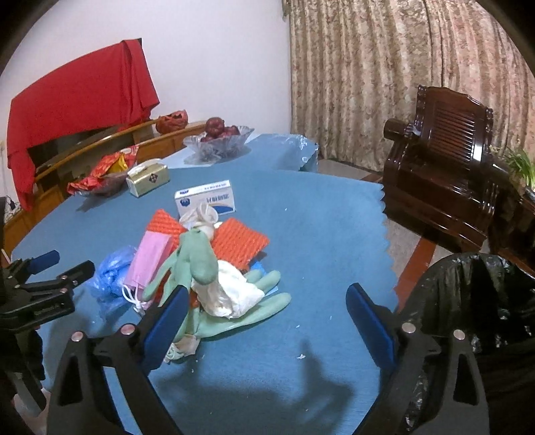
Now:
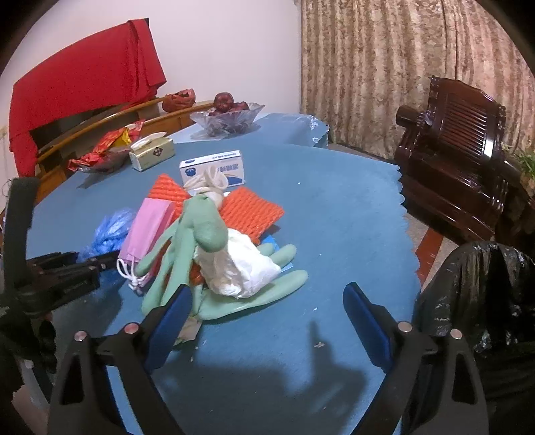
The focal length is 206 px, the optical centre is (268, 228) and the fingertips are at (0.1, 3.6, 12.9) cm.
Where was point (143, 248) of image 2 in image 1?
[147, 276]
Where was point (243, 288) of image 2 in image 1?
[233, 310]
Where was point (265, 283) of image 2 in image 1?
[251, 305]
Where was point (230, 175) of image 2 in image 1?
[221, 205]
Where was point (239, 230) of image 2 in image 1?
[229, 259]
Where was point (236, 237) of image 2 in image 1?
[225, 269]
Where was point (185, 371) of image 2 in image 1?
[188, 382]
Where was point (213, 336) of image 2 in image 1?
[210, 351]
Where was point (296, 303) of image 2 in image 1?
[281, 322]
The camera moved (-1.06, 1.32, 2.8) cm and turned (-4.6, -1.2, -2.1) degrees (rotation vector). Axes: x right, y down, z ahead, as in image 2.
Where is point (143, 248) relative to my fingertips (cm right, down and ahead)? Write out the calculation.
In image 1: (147, 276)
Lens distortion: too large to triangulate
Depth ≈ 17.0 cm
Right of the camera ≈ -11.8 cm
Down from the camera ≈ 1.9 cm
Offset = (right, down, depth) - fingertips = (-11.8, 1.9, 17.0) - (0.1, 3.6, 12.9) = (-11.9, -1.7, 4.1) cm
Would closing now pinch that exact spot? no
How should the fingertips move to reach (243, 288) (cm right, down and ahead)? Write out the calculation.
In image 1: (233, 310)
Lens distortion: small
Corrected for the turn = (233, 310) rotated by (4.6, 1.2, 2.1) degrees = (236, 290)
Disparity in x = 236 - 243 = -7 px, too small to triangulate
Depth ≈ 13.9 cm
Right of the camera ≈ -1.7 cm
Down from the camera ≈ 4.2 cm
Offset = (right, down, depth) - fingertips = (-1.7, 4.2, 13.9) - (0.1, 3.6, 12.9) = (-1.8, 0.6, 1.0) cm
Would closing now pinch that exact spot? maybe
